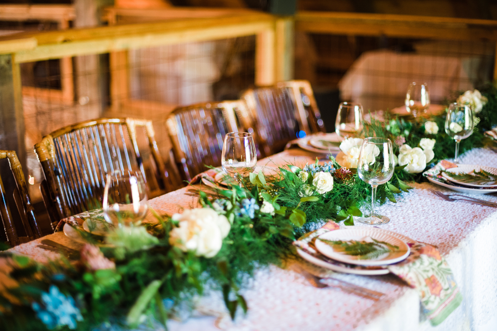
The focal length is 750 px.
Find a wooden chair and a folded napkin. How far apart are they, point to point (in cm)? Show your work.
Wooden chair: at (93, 160), depth ~ 246.2 cm
Folded napkin: at (414, 274), depth ~ 164.4 cm
Offset in the image plane ~ 90.6 cm
Depth offset = 246.2 - 164.4 = 81.8 cm
Straight-line distance = sqrt(offset in the image plane**2 + depth offset**2) = sqrt(90.6**2 + 81.8**2) = 122.1 cm
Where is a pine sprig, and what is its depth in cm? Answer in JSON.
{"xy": [362, 247], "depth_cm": 173.4}
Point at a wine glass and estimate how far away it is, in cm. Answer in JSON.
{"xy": [375, 171], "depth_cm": 185.7}
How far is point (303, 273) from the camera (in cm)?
168.4
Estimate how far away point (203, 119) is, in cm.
301.3
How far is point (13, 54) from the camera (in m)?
2.88
